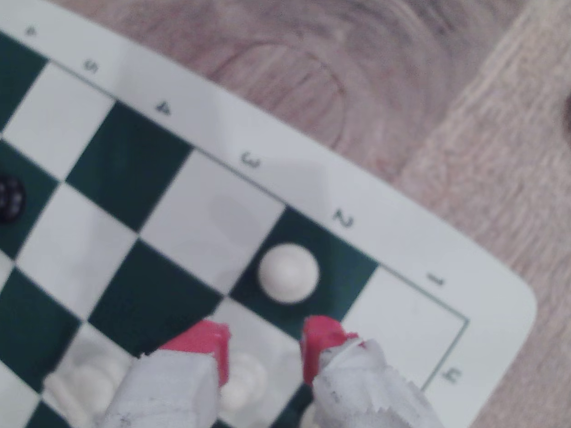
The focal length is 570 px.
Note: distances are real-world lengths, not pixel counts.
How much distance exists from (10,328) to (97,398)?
0.054 m

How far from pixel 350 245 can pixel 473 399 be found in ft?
0.231

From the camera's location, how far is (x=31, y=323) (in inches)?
7.48

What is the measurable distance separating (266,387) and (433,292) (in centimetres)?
6.4

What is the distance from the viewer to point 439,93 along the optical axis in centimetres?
19.2

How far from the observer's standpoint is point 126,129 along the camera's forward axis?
0.197m

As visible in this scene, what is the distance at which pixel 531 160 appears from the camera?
18.6cm

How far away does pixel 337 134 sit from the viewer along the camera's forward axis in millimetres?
192

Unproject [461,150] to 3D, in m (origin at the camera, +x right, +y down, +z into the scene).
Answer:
(0.062, -0.022, 0.188)

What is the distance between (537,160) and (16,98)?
0.666ft

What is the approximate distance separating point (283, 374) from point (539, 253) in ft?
0.327

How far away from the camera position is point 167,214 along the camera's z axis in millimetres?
192

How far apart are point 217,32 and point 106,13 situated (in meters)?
0.049

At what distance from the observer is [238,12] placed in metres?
0.202

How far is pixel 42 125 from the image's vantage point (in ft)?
0.657

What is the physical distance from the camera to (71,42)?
20.5 cm

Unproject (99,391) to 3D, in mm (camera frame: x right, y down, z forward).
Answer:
(-59, 57, 166)

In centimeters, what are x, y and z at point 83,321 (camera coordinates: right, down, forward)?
(-7.1, 3.9, 18.9)
